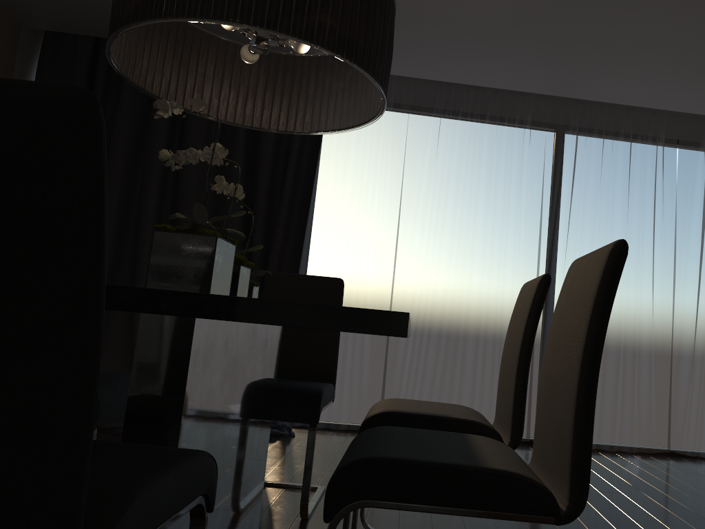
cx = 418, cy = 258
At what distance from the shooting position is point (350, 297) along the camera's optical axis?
4.44 meters

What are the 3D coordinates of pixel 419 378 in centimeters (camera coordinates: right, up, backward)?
(0, -88, -445)

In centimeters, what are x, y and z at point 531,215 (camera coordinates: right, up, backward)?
(87, 34, -470)

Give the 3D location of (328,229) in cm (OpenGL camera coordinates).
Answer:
(-68, 22, -454)

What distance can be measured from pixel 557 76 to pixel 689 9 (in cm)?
102

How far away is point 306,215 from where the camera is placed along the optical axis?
4.32 metres

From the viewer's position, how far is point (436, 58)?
3.90 metres

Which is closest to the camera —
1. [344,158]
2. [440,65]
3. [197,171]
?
[440,65]

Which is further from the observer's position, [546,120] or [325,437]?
[546,120]

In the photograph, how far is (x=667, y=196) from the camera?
4.82 meters

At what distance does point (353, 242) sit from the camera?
4.50 meters

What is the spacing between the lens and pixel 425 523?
239cm

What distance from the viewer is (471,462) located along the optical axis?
46.8 inches

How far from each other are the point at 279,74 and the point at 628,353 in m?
3.77

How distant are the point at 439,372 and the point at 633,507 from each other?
1808 mm

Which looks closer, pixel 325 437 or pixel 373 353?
pixel 325 437

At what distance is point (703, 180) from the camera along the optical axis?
15.8 ft

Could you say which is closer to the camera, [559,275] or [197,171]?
[197,171]

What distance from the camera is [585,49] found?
11.8 ft

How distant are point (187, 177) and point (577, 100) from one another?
3.02 meters

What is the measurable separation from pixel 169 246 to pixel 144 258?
2.92m

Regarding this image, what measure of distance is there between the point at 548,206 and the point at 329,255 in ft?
5.65

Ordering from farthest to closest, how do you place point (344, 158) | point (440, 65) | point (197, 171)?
point (344, 158)
point (197, 171)
point (440, 65)
